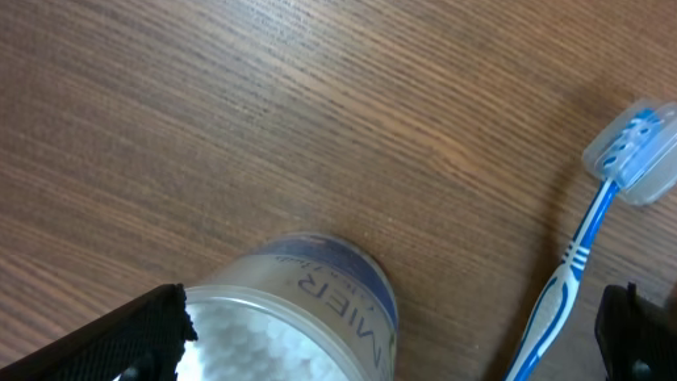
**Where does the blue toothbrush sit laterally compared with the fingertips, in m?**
It's 0.092 metres right.

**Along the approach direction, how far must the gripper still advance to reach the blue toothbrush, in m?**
Around 0.068 metres forward.

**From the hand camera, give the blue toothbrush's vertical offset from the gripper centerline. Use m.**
Jog 0.010 metres up.

